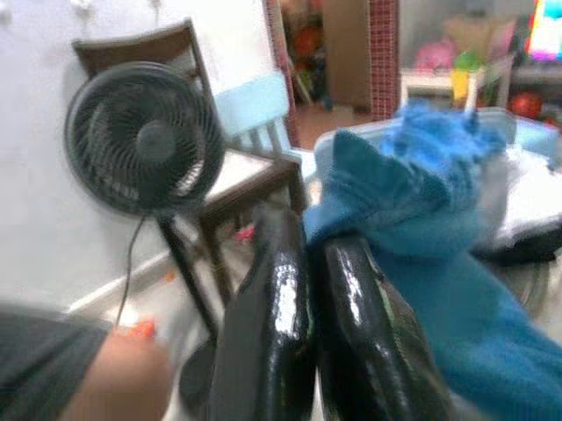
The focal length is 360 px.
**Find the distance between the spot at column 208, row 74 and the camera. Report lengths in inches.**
I'd estimate 52.3 inches.

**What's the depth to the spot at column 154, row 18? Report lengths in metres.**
It's roughly 1.165 metres from the lens.

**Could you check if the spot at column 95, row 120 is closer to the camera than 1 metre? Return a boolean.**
True

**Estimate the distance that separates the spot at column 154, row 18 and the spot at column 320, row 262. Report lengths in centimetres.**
approx 133.9 centimetres

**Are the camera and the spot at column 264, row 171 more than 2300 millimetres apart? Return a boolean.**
False

